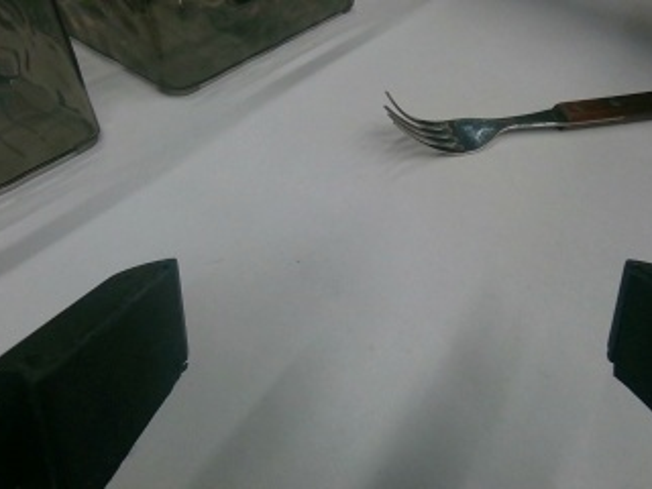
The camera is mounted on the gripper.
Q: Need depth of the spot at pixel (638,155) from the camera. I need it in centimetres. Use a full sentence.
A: The range from the camera to the spot at pixel (638,155) is 21.7 centimetres.
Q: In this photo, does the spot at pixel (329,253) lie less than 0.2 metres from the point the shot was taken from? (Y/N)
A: Y
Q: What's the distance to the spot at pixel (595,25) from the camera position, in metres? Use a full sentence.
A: From the lens, the spot at pixel (595,25) is about 0.319 metres away.
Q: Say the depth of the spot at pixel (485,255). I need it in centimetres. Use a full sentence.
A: The camera is separated from the spot at pixel (485,255) by 16.5 centimetres.
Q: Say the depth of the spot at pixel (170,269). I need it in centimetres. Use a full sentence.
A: The camera sees the spot at pixel (170,269) at a depth of 8.0 centimetres.
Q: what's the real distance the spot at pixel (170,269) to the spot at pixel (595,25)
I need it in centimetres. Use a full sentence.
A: The real-world distance between the spot at pixel (170,269) and the spot at pixel (595,25) is approximately 37.5 centimetres.
